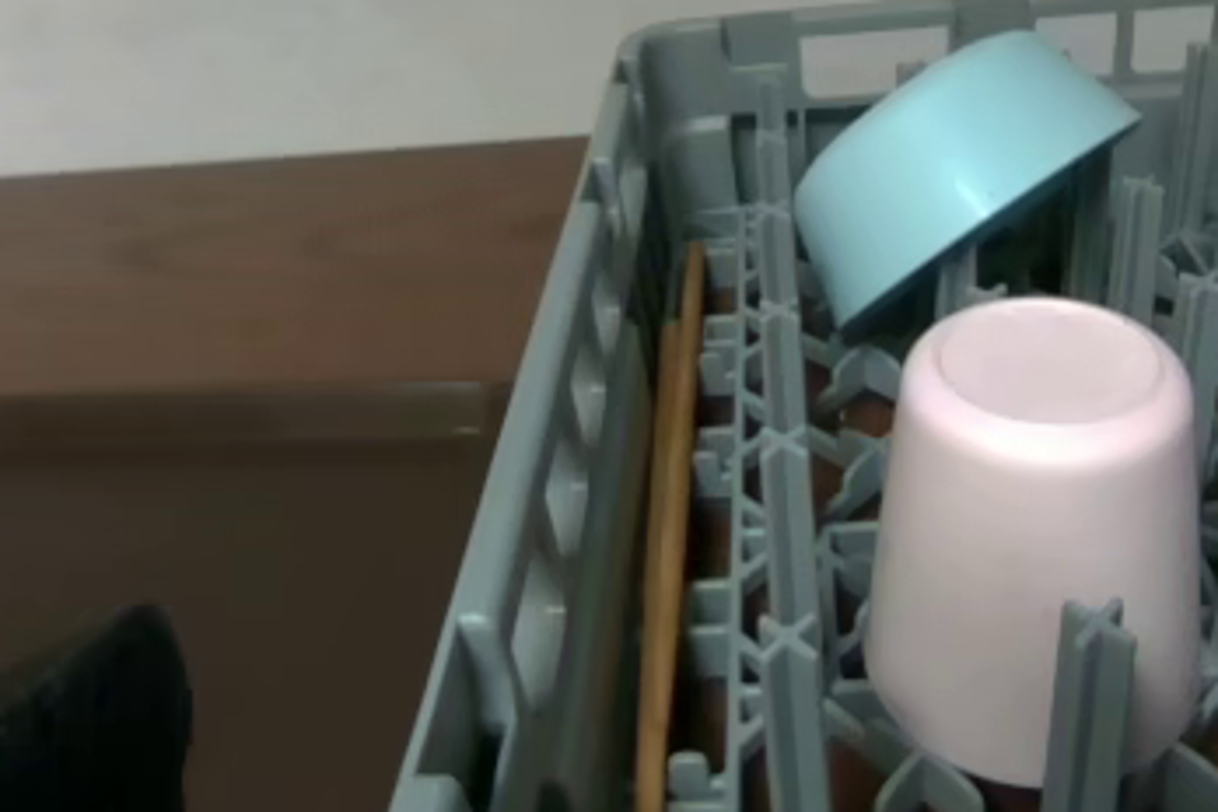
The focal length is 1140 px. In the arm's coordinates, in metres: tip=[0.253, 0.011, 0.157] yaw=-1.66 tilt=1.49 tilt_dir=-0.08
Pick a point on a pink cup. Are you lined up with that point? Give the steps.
Pink cup: at (1027, 530)
Going straight down, the gripper lands: below the picture
Offset right in the picture ≈ 0.048 m
Offset up in the picture ≈ 0.099 m
Picture right, in the arm's axes = (cos(yaw), sin(yaw)) = (cos(-1.66), sin(-1.66)) = (-0.089, -0.996)
Picture up, in the arm's axes = (-sin(yaw), cos(yaw)) = (0.996, -0.089)
Move = offset right × picture right + offset up × picture up = 0.048 × (-0.089, -0.996) + 0.099 × (0.996, -0.089) = (0.094, -0.057) m
Goal = tip + move = (0.253, 0.011) + (0.094, -0.057) = (0.347, -0.046) m
Distance to move = √(0.094² + (-0.057)²) = 0.110 m
Lined up (within 0.02 m)? 0.110 ≥ 0.02, so no
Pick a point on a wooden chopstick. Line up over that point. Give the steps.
Wooden chopstick: at (666, 561)
Going straight down, the gripper lands: below the picture
Offset right in the picture ≈ -0.032 m
Offset up in the picture ≈ 0.164 m
Picture right, in the arm's axes = (cos(yaw), sin(yaw)) = (cos(-1.66), sin(-1.66)) = (-0.089, -0.996)
Picture up, in the arm's axes = (-sin(yaw), cos(yaw)) = (0.996, -0.089)
Move = offset right × picture right + offset up × picture up = -0.032 × (-0.089, -0.996) + 0.164 × (0.996, -0.089) = (0.166, 0.017) m
Goal = tip + move = (0.253, 0.011) + (0.166, 0.017) = (0.419, 0.028) m
Distance to move = √(0.166² + 0.017²) = 0.167 m
Lined up already (within 0.02 m)? 0.167 ≥ 0.02, so no
